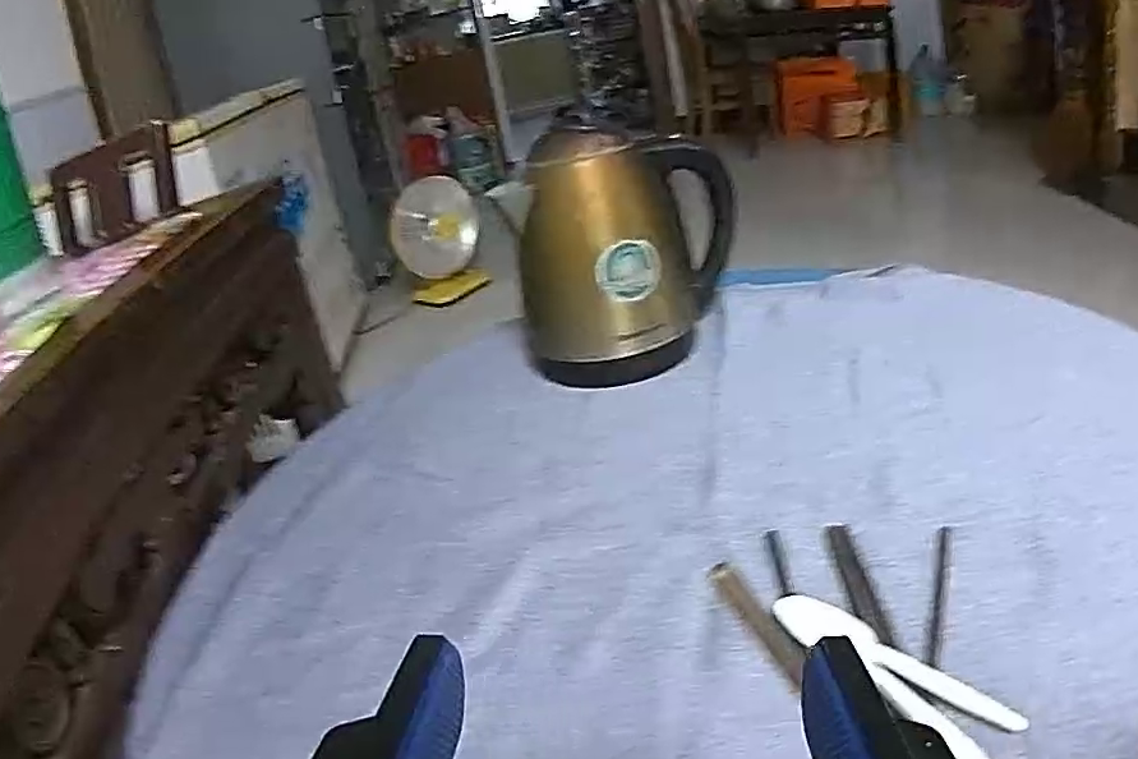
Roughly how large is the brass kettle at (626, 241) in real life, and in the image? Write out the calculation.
Physical size ≈ 21.3 cm
Edge pixels: (617, 384), (633, 138)
Size in pixels = √((633 − 617)² + (384 − 138)²) = 247 px
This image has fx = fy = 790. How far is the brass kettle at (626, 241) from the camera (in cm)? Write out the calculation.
Distance from the camera = focal length × physical size ÷ size in pixels = 790 × 21.3 ÷ 247 = 68.1 cm
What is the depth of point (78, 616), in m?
0.407
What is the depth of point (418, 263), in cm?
253.3
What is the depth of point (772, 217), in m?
2.873
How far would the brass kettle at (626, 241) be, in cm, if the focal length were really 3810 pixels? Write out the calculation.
Distance from the camera = focal length × physical size ÷ size in pixels = 3810 × 21.3 ÷ 247 = 328.6 cm
